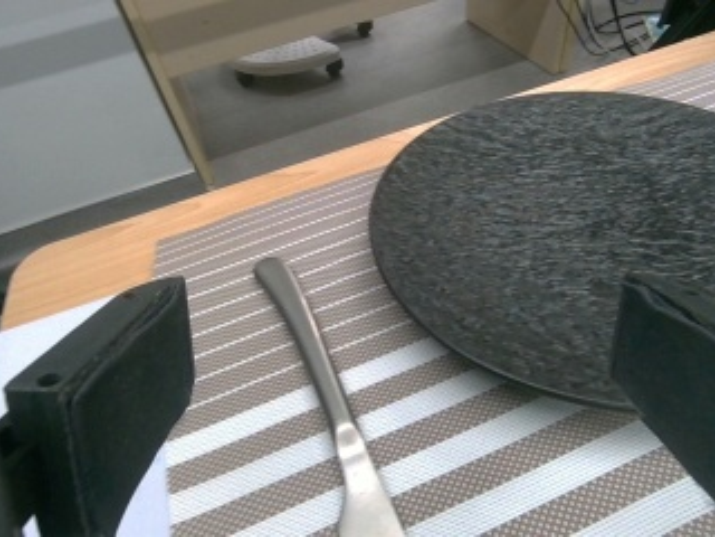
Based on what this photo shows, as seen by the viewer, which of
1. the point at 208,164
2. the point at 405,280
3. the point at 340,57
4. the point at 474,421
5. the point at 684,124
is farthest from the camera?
the point at 340,57

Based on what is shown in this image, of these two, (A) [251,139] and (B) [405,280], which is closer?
(B) [405,280]

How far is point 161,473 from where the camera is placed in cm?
18.8

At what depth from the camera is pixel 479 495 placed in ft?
0.553

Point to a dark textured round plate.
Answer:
(593,224)

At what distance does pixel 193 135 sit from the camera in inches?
49.93

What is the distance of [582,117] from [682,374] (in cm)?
24.7

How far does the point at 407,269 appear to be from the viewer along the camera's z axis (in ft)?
0.714

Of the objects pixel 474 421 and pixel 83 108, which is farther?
pixel 83 108

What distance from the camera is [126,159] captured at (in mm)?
1204

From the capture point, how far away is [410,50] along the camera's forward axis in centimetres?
173.9

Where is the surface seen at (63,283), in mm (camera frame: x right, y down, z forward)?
(-184, 9, 298)

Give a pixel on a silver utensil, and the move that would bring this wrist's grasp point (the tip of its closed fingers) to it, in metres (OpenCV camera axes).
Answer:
(325,379), offset (-0.023, 0.040, 0.090)

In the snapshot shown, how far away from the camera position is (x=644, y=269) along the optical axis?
0.712 feet

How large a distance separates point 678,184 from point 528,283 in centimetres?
10.2

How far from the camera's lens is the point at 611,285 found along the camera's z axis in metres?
0.214

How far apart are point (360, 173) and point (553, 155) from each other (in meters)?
0.120

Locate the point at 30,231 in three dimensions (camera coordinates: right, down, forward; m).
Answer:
(-0.849, -0.096, 1.232)

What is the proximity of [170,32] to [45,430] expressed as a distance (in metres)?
1.226
